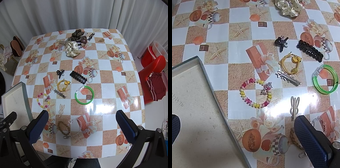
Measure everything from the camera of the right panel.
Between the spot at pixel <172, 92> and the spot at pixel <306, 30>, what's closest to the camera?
the spot at pixel <172, 92>
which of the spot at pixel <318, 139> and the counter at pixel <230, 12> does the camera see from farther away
the counter at pixel <230, 12>
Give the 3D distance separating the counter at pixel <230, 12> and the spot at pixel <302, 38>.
23.4 cm
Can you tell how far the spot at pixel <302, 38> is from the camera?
36.0 cm
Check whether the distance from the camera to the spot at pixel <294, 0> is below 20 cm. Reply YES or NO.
NO
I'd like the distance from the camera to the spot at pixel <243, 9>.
38.1 cm
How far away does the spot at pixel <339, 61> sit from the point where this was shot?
34.7 cm
